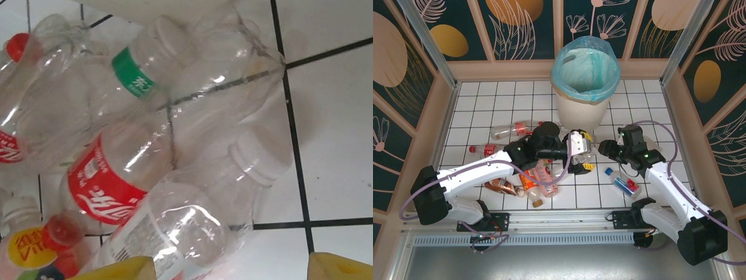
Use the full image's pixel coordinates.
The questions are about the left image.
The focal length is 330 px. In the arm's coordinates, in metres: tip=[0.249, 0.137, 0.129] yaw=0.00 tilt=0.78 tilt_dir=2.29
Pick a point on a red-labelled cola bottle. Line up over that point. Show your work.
Red-labelled cola bottle: pixel (111, 180)
Spot straight below the gripper: (340, 223)
Offset right in the picture: about -0.127 m
Offset up in the picture: about 0.027 m
Picture right, in the arm's axes = (cos(yaw), sin(yaw)) = (cos(0.00), sin(0.00)) = (1.000, 0.000)
Picture up, in the arm's axes = (-sin(yaw), cos(yaw)) = (0.000, 1.000)
Move = offset right * picture right + offset up * picture up = -0.127 * (1.000, 0.000) + 0.027 * (0.000, 1.000) = (-0.127, 0.027) m
Target = tip + move = (0.249, 0.137) + (-0.127, 0.027) = (0.122, 0.164) m
Distance to move = sqrt((-0.127)^2 + 0.027^2) = 0.130 m
Already lined up (within 0.02 m)? 0.130 >= 0.02, so no
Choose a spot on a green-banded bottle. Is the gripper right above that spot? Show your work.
Green-banded bottle: pixel (134, 72)
Spot straight below the gripper: (340, 223)
Offset right in the picture: about -0.121 m
Offset up in the picture: about 0.101 m
Picture right, in the arm's axes = (cos(yaw), sin(yaw)) = (cos(0.00), sin(0.00)) = (1.000, 0.000)
Picture up, in the arm's axes = (-sin(yaw), cos(yaw)) = (0.000, 1.000)
Move = offset right * picture right + offset up * picture up = -0.121 * (1.000, 0.000) + 0.101 * (0.000, 1.000) = (-0.121, 0.101) m
Target = tip + move = (0.249, 0.137) + (-0.121, 0.101) = (0.128, 0.238) m
Distance to move = sqrt((-0.121)^2 + 0.101^2) = 0.158 m
Lined up (within 0.02 m)? 0.158 >= 0.02, so no
